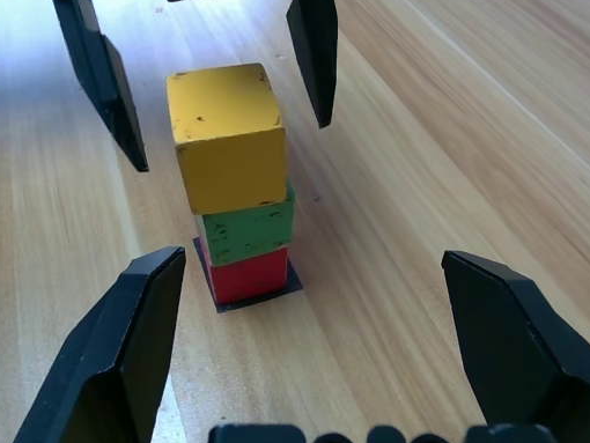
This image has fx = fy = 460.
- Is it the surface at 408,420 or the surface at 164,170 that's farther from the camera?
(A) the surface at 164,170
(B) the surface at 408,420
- A
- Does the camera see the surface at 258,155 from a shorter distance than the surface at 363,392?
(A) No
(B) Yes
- B
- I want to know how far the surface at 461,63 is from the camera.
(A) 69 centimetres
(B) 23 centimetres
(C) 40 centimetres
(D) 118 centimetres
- C
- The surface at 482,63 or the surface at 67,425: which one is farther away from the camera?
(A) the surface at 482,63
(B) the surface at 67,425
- A
